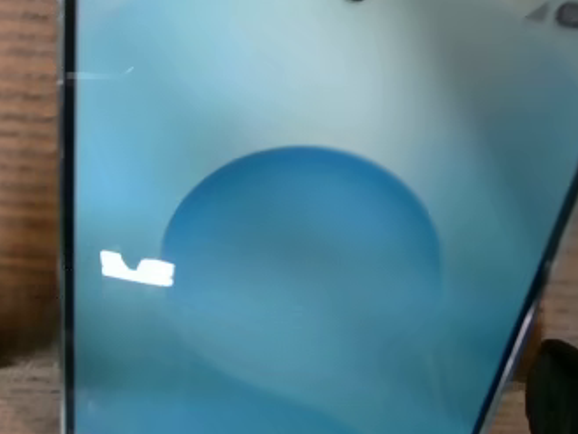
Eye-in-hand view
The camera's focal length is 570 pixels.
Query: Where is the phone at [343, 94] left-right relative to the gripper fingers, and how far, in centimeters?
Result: Just about 1.2 centimeters to the right.
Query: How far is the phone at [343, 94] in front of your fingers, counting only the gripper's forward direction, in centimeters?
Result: Around 0.5 centimeters forward.
